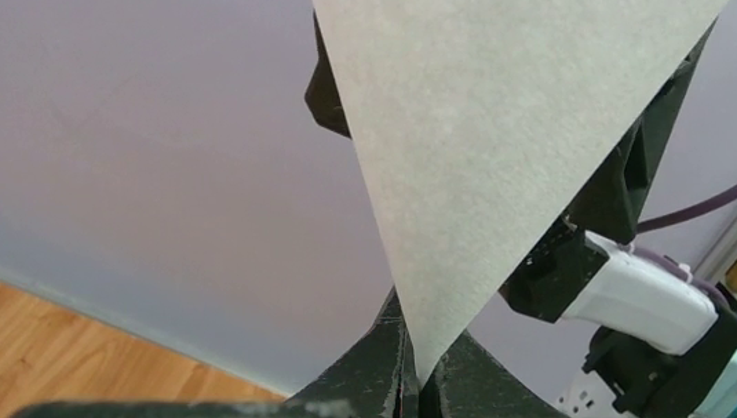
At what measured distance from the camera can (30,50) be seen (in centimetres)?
74.2

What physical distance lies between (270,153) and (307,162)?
4.8 centimetres

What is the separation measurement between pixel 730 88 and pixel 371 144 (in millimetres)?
742

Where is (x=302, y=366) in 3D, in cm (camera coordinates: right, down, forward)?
(-9.6, 23.2, 88.6)

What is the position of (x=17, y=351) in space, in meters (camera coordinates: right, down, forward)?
(-0.393, 0.160, 0.701)

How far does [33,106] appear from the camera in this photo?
2.515 ft

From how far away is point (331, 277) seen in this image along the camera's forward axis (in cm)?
83.9

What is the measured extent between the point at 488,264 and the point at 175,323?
833 millimetres

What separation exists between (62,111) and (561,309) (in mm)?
669

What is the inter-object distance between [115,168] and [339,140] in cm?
29.0

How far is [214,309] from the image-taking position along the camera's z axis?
86.5cm

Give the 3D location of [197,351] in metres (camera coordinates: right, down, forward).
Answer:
(-0.246, 0.207, 0.887)

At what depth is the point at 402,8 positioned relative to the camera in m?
0.114

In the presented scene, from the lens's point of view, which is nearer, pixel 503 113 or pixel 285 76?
pixel 503 113

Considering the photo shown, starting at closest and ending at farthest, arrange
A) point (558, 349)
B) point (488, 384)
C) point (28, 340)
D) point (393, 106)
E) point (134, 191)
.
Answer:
1. point (488, 384)
2. point (393, 106)
3. point (28, 340)
4. point (134, 191)
5. point (558, 349)

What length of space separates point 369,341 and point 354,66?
0.051m

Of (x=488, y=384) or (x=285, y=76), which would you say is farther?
(x=285, y=76)

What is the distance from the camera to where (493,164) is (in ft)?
0.378

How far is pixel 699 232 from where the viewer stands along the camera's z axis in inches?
30.24

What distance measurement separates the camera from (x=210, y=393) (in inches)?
30.34

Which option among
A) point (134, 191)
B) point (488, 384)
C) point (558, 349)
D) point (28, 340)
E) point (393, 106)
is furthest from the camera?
point (558, 349)

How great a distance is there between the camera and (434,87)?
114mm

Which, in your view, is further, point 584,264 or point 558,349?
point 558,349
